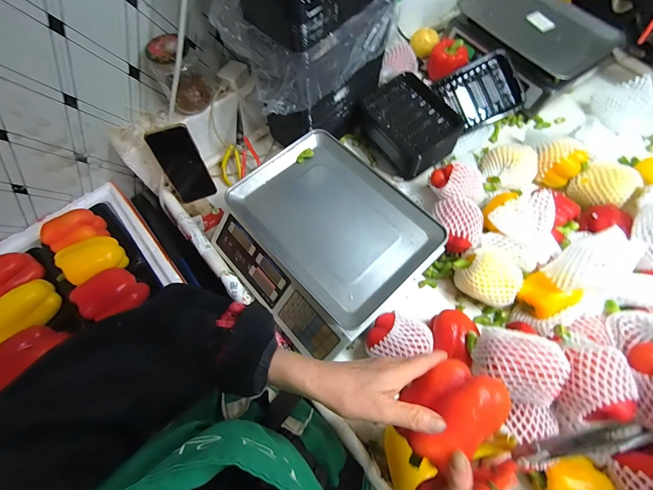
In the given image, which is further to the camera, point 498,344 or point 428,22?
point 428,22

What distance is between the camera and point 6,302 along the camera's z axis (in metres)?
0.484

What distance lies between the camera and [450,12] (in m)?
0.854

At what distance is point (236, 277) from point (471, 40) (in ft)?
2.641

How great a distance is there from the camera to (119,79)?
0.529 metres

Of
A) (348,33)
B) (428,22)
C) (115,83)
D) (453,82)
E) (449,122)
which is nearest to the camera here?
(348,33)

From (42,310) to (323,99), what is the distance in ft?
2.013

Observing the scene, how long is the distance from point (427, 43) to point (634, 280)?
70.1 centimetres

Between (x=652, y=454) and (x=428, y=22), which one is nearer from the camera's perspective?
(x=652, y=454)

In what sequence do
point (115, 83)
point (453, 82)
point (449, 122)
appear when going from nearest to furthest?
point (115, 83)
point (449, 122)
point (453, 82)

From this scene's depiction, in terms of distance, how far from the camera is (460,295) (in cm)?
56.7

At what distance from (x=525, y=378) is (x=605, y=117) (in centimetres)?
68.5

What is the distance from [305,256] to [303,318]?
105 millimetres

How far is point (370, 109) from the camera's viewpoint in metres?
0.658

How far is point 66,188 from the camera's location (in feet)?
1.968

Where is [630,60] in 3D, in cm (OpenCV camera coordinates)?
(79.5, -48.3, 77.0)

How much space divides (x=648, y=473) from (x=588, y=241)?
0.310m

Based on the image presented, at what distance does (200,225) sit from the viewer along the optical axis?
63.0cm

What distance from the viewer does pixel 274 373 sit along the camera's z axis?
29.3 cm

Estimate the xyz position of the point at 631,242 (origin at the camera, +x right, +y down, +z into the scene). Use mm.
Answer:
(456, -3, 441)

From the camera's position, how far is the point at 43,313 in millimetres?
522

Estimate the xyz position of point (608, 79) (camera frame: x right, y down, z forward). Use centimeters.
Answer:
(73.9, -43.2, 77.2)

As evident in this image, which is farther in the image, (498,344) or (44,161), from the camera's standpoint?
(44,161)
